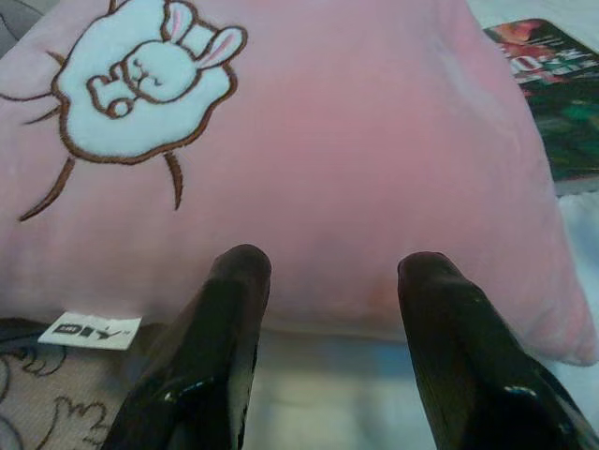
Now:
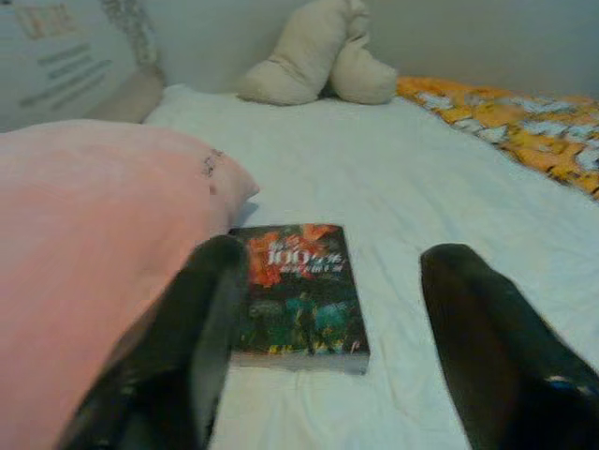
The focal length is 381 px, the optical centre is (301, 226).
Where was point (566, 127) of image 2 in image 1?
out of view
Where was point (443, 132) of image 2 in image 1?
out of view
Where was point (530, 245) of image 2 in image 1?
out of view
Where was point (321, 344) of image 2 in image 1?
out of view
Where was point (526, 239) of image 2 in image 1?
out of view
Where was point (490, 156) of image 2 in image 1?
out of view
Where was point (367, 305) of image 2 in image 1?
out of view
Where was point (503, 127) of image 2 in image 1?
out of view
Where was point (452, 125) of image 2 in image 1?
out of view
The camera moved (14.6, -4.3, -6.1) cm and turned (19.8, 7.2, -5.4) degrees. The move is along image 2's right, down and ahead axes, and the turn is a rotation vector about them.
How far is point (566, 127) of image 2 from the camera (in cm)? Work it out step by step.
In image 1: out of view, so can't triangulate
Estimated depth ≈ 99.3 cm
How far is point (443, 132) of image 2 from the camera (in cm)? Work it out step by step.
In image 1: out of view, so can't triangulate
Estimated depth ≈ 93.0 cm
